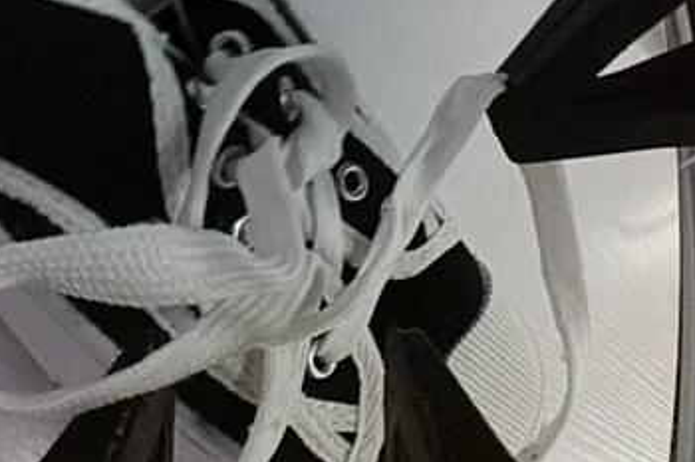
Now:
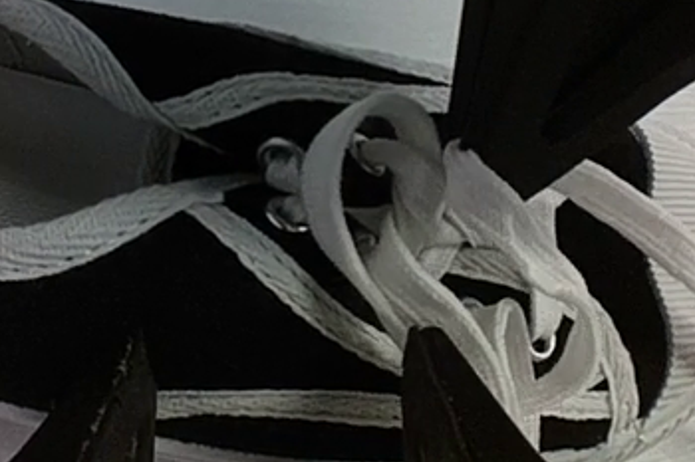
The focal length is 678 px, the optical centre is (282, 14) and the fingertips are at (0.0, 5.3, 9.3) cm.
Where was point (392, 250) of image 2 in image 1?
[266, 164]
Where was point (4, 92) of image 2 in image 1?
out of view
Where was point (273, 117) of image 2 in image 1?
[245, 18]
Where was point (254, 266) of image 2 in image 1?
[156, 100]
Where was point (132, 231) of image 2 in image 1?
[94, 3]
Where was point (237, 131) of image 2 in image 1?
[213, 14]
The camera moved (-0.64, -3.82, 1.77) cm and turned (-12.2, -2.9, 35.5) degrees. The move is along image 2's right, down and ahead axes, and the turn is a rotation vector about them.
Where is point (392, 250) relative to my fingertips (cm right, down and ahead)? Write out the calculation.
In image 1: (266, 164)
Lens distortion: small
With the camera's turn undone = (266, 164) rotated by (12.2, 2.9, -35.5) degrees = (344, -2)
Disparity in y = -2 - 250 = -252 px
Pixels from centre = -2 - 14 = -16 px
Depth = (focal length · move down - pixels from centre · move ahead) / disparity = (678 · (-3.82) - (-16) · 1.77) / (-252) = (-2589.96 - (-28.32)) / (-252) = -2561.64 / (-252) = 10.2 cm
Right of the camera ≈ 1.7 cm
Down from the camera ≈ 3.7 cm
From the fingertips = (right, down, depth) - fingertips = (1.7, 3.7, 10.2) - (0.0, 5.3, 9.3) = (1.7, -1.6, 0.9) cm
Would closing now pinch that exact spot? maybe
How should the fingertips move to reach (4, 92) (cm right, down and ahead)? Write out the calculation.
In image 1: out of view, so can't triangulate
Depth ≈ 13.0 cm
Right of the camera ≈ -5.7 cm
Down from the camera ≈ 1.6 cm
From the fingertips = (right, down, depth) - fingertips = (-5.7, 1.6, 13.0) - (0.0, 5.3, 9.3) = (-5.7, -3.7, 3.7) cm
Would closing now pinch that exact spot? no
